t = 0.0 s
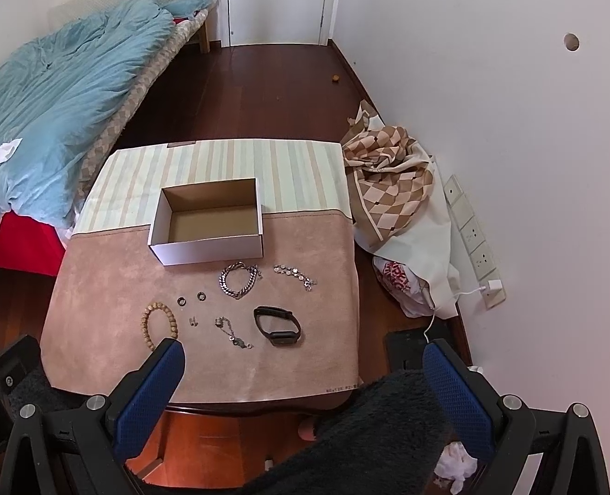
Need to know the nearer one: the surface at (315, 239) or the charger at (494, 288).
I'd say the surface at (315, 239).

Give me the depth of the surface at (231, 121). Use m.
It's 1.397 metres away.

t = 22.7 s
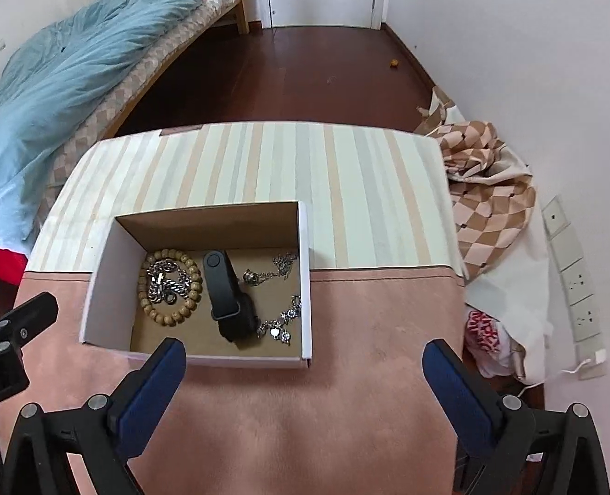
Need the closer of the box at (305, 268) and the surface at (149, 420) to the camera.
The surface at (149, 420), it seems.

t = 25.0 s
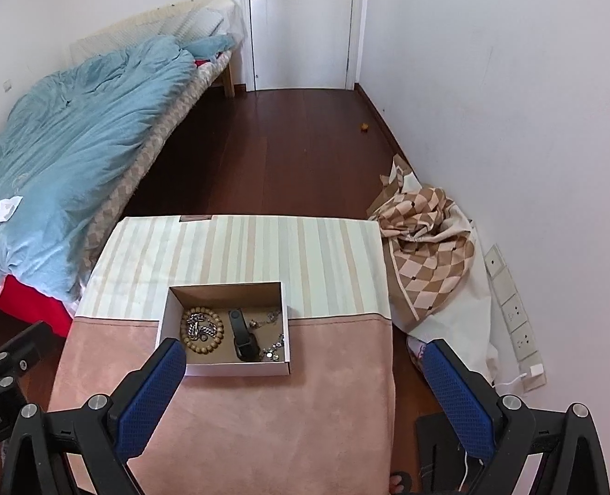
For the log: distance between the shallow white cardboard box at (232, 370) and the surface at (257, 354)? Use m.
Just about 0.052 metres.

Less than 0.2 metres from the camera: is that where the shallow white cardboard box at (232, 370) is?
no

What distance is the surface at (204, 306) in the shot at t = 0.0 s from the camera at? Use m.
I'd say 0.428 metres.

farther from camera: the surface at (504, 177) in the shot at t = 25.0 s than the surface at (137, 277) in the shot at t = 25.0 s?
yes

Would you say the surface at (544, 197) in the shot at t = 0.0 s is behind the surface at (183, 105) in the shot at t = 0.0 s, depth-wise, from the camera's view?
no

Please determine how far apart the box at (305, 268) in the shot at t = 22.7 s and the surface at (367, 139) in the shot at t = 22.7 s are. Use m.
Roughly 0.250 metres in a straight line.

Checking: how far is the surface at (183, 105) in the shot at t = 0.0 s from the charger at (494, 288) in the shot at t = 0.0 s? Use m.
1.780 metres or so.

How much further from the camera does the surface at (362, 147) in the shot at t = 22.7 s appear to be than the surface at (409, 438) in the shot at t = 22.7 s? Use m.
I'd say 0.162 metres.

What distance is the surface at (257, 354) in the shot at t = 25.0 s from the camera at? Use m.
Its depth is about 0.388 metres.

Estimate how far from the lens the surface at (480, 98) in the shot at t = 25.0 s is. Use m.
0.712 metres from the camera.

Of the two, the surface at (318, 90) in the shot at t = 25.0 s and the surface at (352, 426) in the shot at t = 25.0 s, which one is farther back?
The surface at (318, 90) in the shot at t = 25.0 s, it's more distant.

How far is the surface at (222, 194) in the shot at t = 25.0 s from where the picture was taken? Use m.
Close to 1.326 metres.

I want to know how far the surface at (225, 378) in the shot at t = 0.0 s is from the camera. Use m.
0.375 metres.

